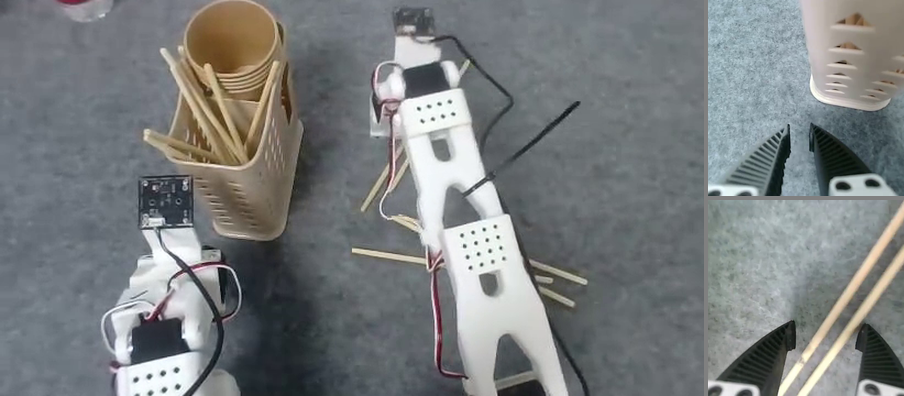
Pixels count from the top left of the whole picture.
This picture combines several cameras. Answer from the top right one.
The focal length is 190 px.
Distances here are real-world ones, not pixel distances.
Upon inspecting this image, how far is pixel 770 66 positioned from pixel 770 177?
99 mm

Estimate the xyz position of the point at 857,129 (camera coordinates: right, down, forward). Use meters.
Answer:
(0.040, 0.024, 0.145)

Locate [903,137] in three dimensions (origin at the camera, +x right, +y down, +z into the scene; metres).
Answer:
(0.075, 0.030, 0.144)

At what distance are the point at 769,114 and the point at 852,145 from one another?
69mm

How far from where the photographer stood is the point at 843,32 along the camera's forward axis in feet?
0.202

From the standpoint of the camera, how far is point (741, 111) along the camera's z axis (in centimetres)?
15.1

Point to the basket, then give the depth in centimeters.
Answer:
[859,57], 7.6 centimeters

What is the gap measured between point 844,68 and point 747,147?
0.100 meters

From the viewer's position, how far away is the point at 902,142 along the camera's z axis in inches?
5.64

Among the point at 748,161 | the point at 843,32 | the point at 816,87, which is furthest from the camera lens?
the point at 816,87

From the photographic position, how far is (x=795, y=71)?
15.5cm

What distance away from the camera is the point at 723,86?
0.507ft

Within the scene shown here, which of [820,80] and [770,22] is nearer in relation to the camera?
[820,80]

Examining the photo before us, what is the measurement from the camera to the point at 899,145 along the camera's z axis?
0.469 feet

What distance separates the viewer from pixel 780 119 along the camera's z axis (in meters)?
0.149

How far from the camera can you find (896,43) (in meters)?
0.062

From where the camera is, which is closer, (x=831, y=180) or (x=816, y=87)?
(x=831, y=180)

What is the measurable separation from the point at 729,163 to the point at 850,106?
104 mm
